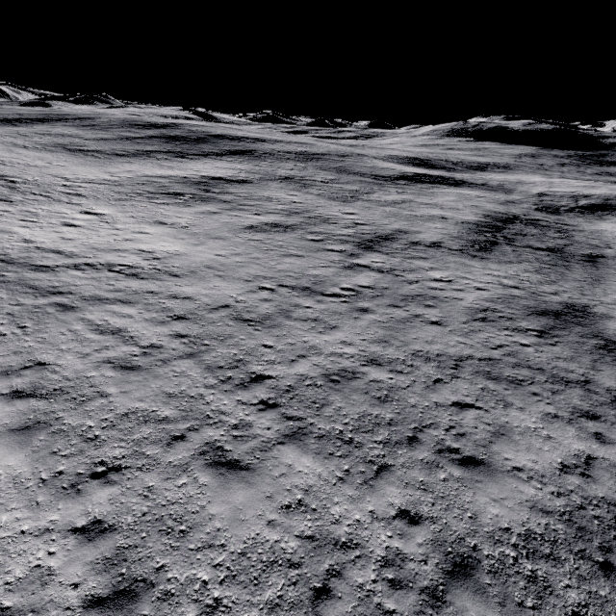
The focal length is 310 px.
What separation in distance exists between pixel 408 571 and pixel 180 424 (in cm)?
557

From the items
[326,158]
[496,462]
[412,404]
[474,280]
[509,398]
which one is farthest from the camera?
[326,158]

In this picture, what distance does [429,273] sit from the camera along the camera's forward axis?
58.9ft

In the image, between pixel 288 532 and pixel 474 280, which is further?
pixel 474 280

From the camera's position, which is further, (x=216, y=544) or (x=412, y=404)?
(x=412, y=404)

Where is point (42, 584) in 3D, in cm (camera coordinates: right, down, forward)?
(-398, 415, 462)

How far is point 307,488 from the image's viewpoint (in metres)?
6.60

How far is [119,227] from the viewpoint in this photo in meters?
18.8

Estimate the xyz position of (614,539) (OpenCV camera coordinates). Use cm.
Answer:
(658, 497, 661)

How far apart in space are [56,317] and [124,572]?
8.33 metres

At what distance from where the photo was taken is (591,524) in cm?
682

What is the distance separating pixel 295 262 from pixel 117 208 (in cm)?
1490

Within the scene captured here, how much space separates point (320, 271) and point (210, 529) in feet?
42.1

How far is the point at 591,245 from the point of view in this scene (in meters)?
25.4

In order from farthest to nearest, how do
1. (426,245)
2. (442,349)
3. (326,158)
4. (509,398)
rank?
(326,158) > (426,245) > (442,349) > (509,398)

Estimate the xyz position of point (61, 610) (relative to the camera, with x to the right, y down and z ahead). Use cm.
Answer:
(-355, 436, 443)

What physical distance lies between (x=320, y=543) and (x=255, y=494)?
5.06 ft

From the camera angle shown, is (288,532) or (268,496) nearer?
(288,532)

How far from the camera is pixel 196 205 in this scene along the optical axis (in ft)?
84.8

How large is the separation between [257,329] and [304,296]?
3515 millimetres

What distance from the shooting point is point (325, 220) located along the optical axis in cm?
2544

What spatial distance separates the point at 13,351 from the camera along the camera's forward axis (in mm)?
8406

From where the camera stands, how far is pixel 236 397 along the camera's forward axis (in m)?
8.41
